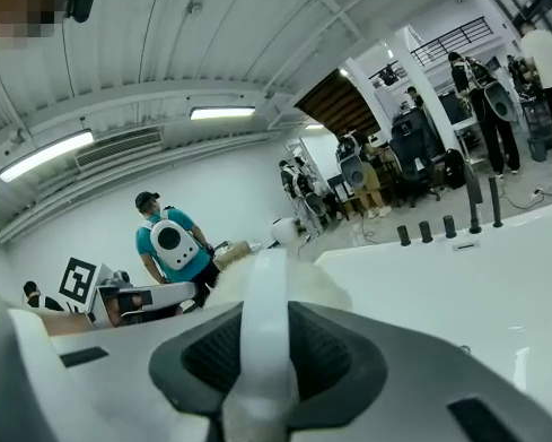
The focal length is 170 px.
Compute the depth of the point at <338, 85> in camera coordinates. 2.80 meters from the camera.
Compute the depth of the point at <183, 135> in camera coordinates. 2.55 meters from the camera.
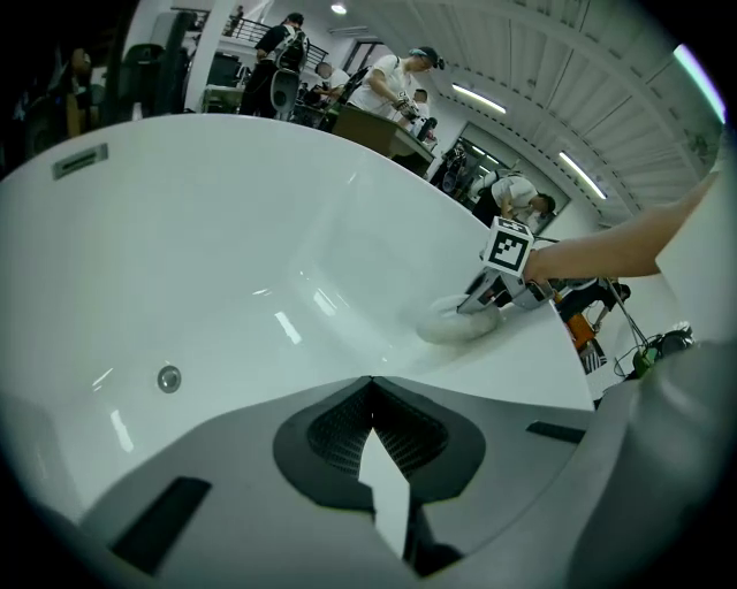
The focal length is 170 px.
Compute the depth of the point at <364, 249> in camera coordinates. 0.54 meters from the camera.
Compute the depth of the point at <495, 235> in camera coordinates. 0.23 meters from the camera.
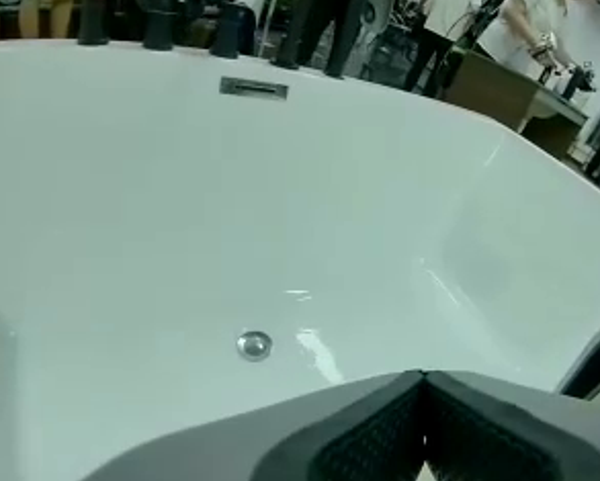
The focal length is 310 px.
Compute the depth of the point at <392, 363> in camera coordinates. 0.62 meters from the camera.
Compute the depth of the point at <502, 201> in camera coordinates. 0.70 meters from the camera.
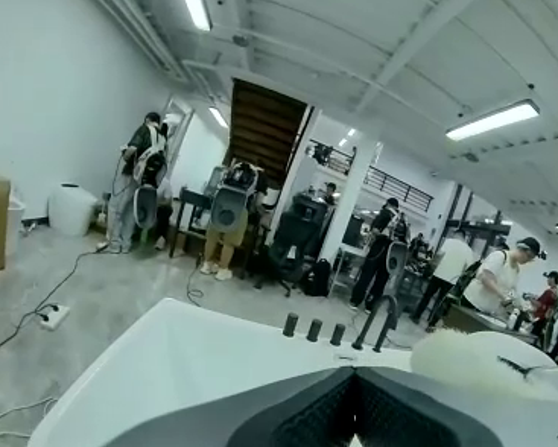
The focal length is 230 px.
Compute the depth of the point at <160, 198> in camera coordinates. 3.06 meters from the camera.
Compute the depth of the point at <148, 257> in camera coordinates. 2.53 meters from the camera.
